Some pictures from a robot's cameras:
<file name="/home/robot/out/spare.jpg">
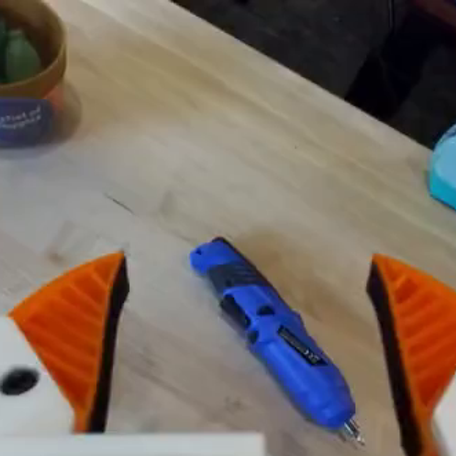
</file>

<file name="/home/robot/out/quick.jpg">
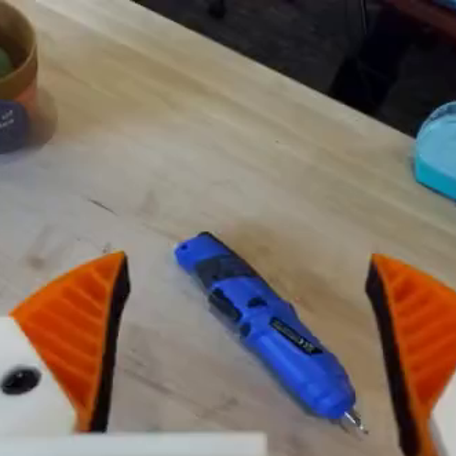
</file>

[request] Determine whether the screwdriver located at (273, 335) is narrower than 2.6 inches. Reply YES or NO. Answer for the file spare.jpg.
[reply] YES
